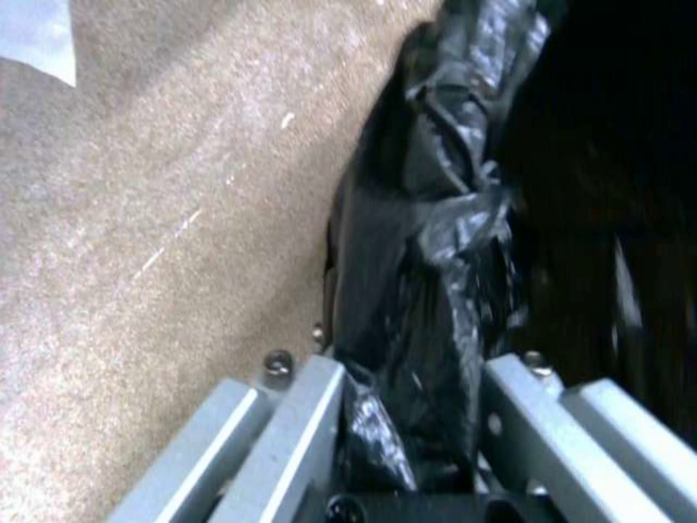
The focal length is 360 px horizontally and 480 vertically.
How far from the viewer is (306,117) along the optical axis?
0.326 meters

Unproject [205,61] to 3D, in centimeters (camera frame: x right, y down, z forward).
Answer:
(-12.0, -12.6, 30.2)

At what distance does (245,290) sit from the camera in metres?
0.317

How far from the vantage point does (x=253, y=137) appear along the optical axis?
31.5 cm

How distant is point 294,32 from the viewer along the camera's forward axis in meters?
0.319

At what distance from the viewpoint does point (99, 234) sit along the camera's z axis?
287mm

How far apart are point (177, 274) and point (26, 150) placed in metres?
0.128

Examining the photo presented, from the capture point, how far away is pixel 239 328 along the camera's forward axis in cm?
31.6

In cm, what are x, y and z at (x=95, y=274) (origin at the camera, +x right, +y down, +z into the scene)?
(-20.3, 0.9, 28.7)

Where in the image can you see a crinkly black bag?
(428, 240)

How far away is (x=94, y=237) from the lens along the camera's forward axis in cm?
28.6

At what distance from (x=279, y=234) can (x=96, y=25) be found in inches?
7.36

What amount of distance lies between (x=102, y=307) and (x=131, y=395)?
0.196 ft

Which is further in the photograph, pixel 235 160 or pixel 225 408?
pixel 235 160

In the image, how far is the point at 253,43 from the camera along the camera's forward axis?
1.021 ft

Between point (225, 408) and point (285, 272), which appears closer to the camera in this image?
point (225, 408)

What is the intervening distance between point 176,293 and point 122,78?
0.449 ft
